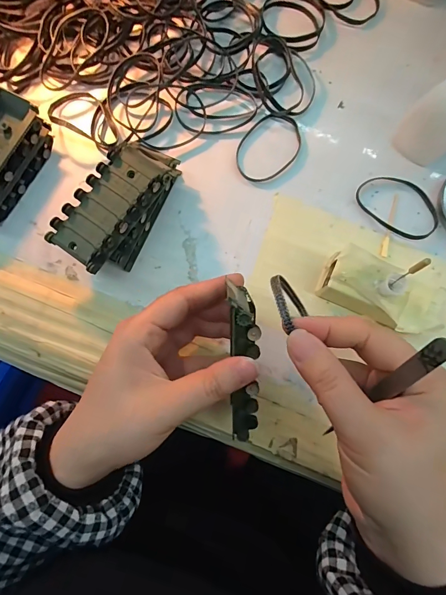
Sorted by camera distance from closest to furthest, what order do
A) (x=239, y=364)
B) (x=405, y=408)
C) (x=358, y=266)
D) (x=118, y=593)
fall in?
(x=405, y=408), (x=239, y=364), (x=358, y=266), (x=118, y=593)

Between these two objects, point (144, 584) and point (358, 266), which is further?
point (144, 584)

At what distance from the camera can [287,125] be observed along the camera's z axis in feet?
1.035

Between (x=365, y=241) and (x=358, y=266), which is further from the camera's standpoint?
(x=365, y=241)

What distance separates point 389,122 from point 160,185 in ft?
0.713

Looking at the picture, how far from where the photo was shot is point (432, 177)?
304 millimetres

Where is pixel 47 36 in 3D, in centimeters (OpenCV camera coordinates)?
(-15.1, -22.4, 30.3)

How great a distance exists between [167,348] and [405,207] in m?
0.230

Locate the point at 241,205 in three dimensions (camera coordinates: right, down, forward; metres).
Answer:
(0.015, -0.078, 0.298)

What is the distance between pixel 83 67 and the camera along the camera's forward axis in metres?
0.308

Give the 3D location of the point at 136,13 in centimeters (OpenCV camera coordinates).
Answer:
(-7.5, -24.6, 30.5)

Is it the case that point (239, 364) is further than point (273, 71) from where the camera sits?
No

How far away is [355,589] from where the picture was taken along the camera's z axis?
0.186 m

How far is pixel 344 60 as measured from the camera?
331mm

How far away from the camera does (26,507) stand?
182mm

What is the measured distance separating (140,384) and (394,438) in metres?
0.129

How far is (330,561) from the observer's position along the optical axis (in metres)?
0.204

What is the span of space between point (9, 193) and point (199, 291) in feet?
0.624

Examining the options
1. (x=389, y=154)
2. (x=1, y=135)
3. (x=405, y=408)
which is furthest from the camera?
(x=389, y=154)

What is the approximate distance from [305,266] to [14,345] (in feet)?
0.777

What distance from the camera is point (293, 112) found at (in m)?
0.311

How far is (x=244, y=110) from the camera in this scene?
1.050 feet

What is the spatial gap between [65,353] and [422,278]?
0.269 meters
